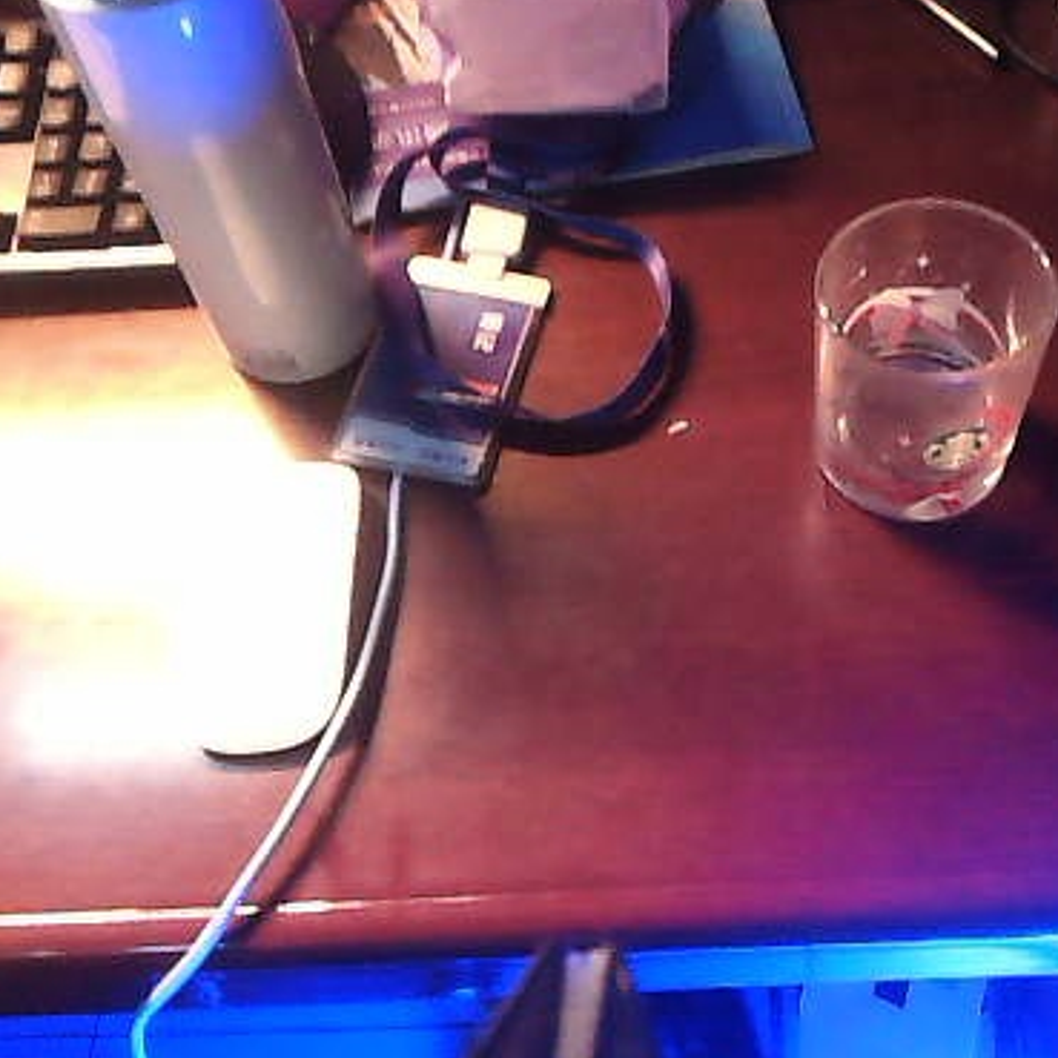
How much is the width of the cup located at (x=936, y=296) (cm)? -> 7.0 cm
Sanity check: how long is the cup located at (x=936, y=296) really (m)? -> 0.113 m
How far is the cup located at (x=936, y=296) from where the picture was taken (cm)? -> 45.7 cm
